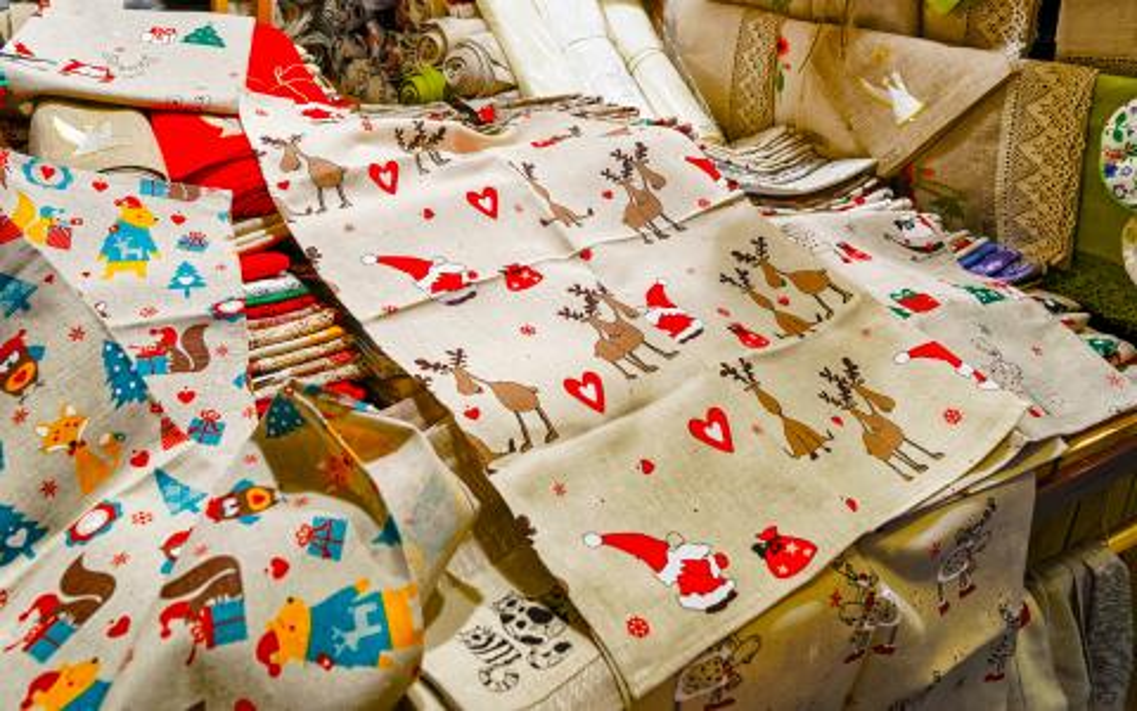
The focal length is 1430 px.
Could you estimate how far the christmas tea towel at pixel (626, 361) is from the camera? Give it in inches.
42.9in, roughly.
At what distance from the camera does pixel (1062, 354) appear? Give it in inches.
Pixel (1062, 354) sits about 47.1in away.
I'm trying to tell which is farther from the camera, pixel (688, 479) or pixel (1105, 567).
Pixel (1105, 567) is further away.
Straight-line distance, the christmas tea towel at pixel (626, 361) to pixel (1062, 354)? Give it in inches.
About 15.1in, straight-line.
Tell me the distance between the camera and pixel (681, 356). Give it in inches.
The camera is 43.6in from pixel (681, 356).
